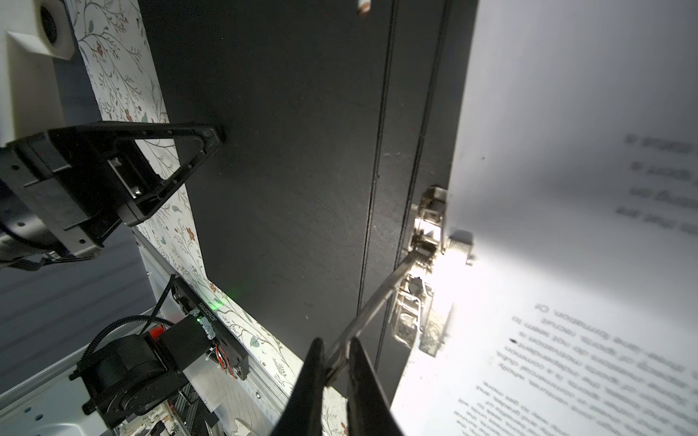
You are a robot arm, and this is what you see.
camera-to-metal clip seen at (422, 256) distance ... 11.9cm
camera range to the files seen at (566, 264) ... 9.1cm
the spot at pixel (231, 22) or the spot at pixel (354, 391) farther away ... The spot at pixel (231, 22)
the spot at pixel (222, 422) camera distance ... 65.5cm
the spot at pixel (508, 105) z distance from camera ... 8.6cm
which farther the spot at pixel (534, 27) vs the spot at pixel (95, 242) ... The spot at pixel (95, 242)
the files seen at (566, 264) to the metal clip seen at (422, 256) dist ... 5.2cm
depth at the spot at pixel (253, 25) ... 14.3cm
